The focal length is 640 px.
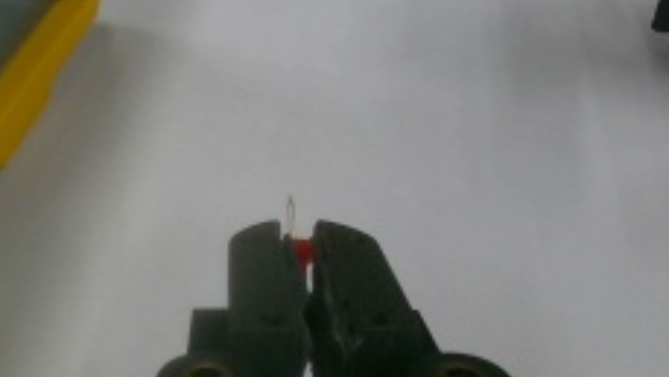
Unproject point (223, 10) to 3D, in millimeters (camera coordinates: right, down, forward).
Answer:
(-69, -108, 388)

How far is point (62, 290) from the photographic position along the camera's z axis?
0.246 meters

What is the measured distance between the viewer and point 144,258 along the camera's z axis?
264 mm

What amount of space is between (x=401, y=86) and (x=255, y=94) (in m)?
0.081

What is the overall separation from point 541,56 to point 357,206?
164 mm

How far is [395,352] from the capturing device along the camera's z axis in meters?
0.077

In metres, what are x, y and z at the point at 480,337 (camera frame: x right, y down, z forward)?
(0.058, 0.061, 0.266)

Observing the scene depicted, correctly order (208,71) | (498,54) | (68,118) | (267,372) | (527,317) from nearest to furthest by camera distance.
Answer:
(267,372) < (527,317) < (68,118) < (208,71) < (498,54)

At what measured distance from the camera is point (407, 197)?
0.310 meters

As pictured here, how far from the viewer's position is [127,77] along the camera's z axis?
0.337m

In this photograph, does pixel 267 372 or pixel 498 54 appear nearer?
pixel 267 372

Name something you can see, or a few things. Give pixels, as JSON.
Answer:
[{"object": "small red pin", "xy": [302, 246]}]

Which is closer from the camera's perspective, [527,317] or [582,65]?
[527,317]

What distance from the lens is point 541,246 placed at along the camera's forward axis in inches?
11.93

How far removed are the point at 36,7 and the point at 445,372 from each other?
318 millimetres

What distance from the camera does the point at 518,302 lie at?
11.05 inches

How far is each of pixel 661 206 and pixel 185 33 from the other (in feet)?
0.868

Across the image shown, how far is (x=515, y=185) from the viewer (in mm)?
326
